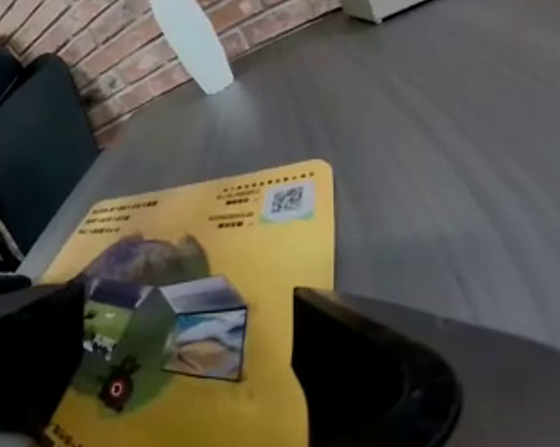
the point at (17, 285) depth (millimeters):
205
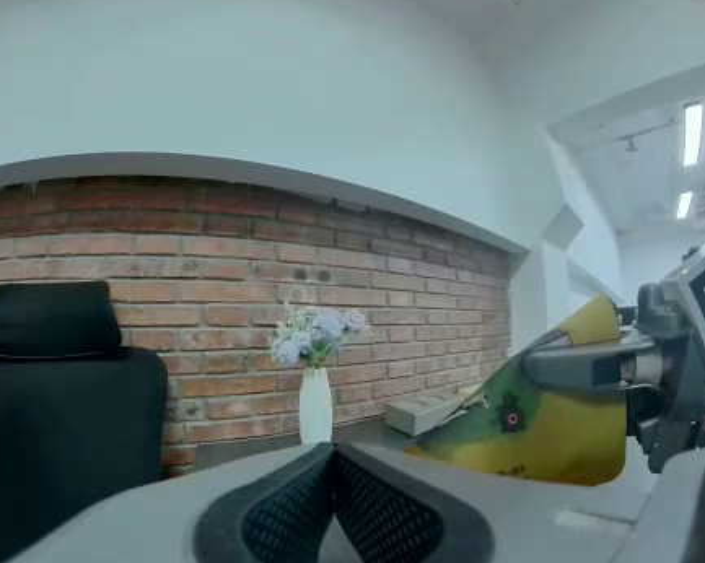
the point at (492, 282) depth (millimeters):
1140
